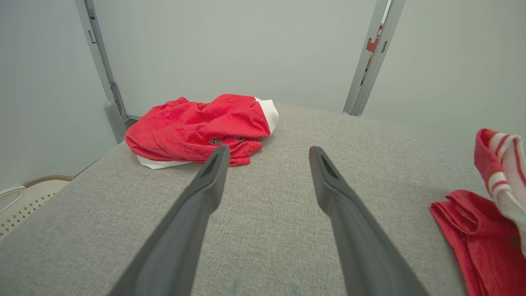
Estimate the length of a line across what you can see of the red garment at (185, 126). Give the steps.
Real span ≈ 19.9 cm
Edges: (135, 123), (270, 132)
Apparent span = √((270 - 135)² + (132 - 123)²) = 135 px
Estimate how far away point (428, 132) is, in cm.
40.3
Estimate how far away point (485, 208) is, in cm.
19.7
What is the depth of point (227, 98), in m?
0.362
